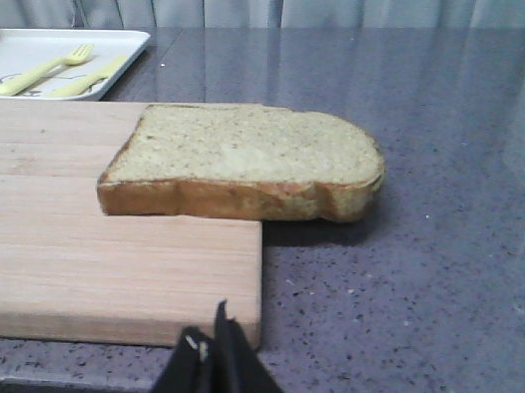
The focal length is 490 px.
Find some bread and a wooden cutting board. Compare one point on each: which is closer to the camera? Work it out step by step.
Bread: at (242, 162), depth ≈ 25.6 cm
Wooden cutting board: at (4, 248), depth ≈ 22.4 cm
Depths: 22.4 < 25.6
Closer to the camera: wooden cutting board
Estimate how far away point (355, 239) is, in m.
0.254
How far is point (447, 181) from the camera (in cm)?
30.6
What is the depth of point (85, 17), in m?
0.723
